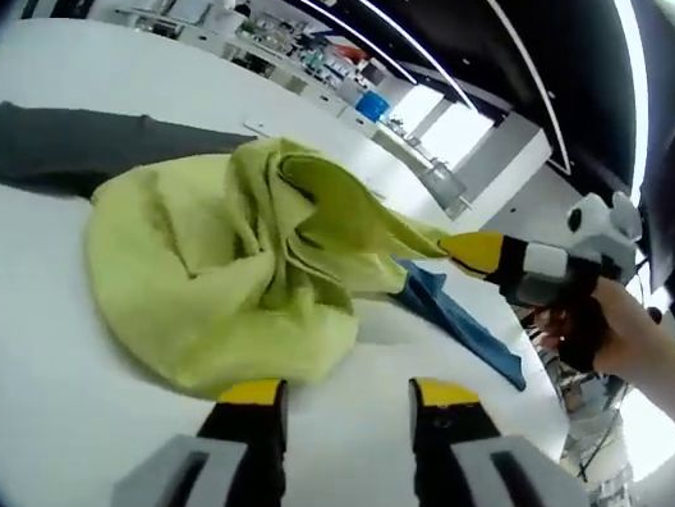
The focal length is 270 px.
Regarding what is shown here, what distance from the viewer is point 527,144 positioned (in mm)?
3282

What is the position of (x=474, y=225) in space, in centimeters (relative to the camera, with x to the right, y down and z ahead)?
(239.7, -50.3, 426.1)

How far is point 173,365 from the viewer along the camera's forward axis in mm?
98

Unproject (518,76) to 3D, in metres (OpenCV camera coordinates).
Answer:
(2.564, -2.614, 2.577)

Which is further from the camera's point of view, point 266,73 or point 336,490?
point 266,73

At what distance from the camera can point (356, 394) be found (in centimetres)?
15.3

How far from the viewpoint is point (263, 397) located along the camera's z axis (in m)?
0.086

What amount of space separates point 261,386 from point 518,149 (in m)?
4.770

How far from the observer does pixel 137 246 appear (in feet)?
0.403

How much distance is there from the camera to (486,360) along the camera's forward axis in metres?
0.300

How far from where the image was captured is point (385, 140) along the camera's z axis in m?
2.792

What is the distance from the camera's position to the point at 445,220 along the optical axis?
0.814 m

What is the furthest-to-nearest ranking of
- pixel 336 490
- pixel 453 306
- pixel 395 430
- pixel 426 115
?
1. pixel 426 115
2. pixel 453 306
3. pixel 395 430
4. pixel 336 490

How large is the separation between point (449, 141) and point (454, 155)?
1.486ft

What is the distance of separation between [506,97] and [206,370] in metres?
5.323

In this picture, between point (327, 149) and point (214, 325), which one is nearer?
point (214, 325)

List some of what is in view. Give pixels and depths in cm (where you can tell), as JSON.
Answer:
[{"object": "garment", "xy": [221, 274], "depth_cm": 12.9}, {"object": "white worktop", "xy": [3, 325]}, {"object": "dark sleeve", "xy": [67, 146]}]

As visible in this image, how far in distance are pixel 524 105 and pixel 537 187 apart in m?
1.667
